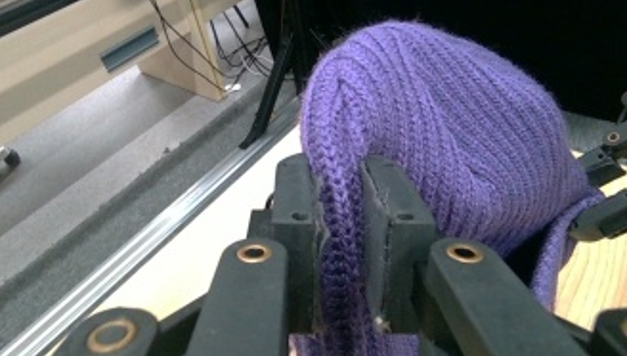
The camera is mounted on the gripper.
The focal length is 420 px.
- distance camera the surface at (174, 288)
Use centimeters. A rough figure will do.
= 41
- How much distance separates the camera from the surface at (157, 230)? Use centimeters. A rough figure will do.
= 122
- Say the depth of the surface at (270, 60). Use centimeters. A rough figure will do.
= 181
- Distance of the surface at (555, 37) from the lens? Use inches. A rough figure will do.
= 47
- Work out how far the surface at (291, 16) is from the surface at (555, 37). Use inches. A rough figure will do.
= 30
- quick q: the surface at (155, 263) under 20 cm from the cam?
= no
